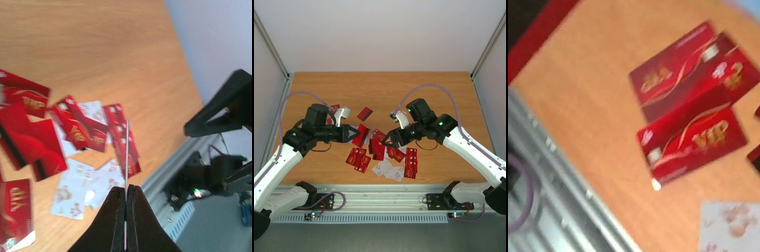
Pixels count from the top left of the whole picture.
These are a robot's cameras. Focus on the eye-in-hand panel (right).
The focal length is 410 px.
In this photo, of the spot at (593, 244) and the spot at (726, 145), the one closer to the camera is the spot at (726, 145).
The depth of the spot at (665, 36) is 359 mm.
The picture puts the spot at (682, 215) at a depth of 327 mm.
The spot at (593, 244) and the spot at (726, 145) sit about 152 mm from each other.
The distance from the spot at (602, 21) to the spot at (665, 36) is 76 mm.
